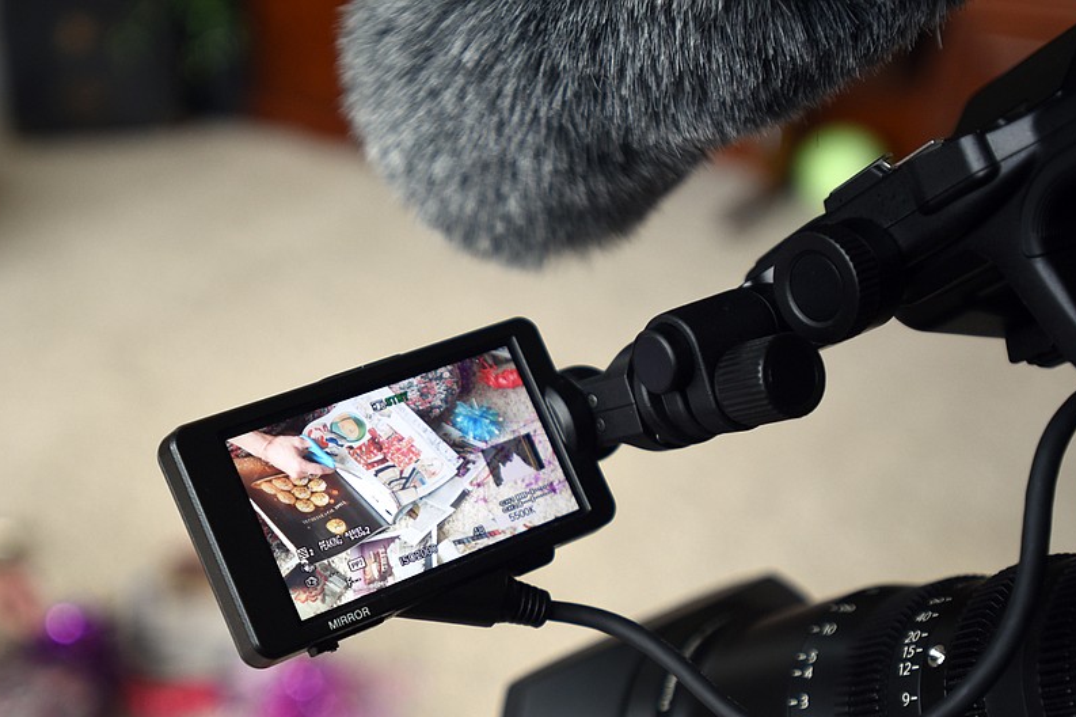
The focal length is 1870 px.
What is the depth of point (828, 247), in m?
0.518
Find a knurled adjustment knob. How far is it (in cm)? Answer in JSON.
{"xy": [831, 283], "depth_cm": 52.0}
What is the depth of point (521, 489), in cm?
58.6
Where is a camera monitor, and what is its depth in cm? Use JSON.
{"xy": [381, 488], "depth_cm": 56.7}
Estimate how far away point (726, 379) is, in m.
0.528
